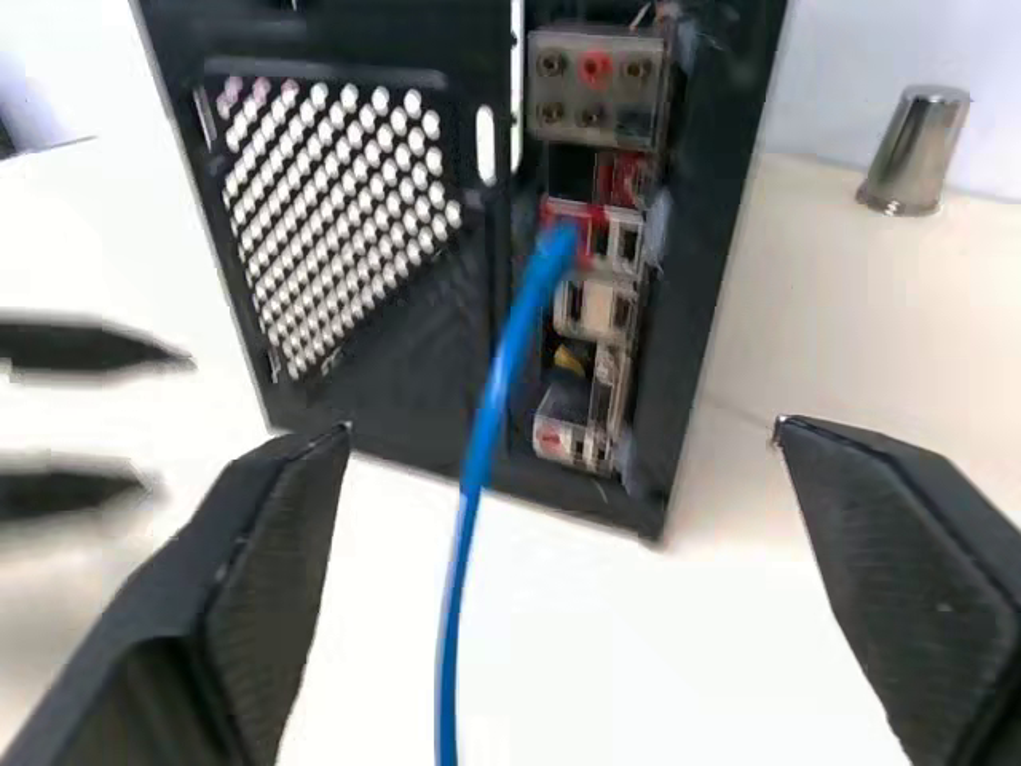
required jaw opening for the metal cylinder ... 47 mm
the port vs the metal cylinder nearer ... The port
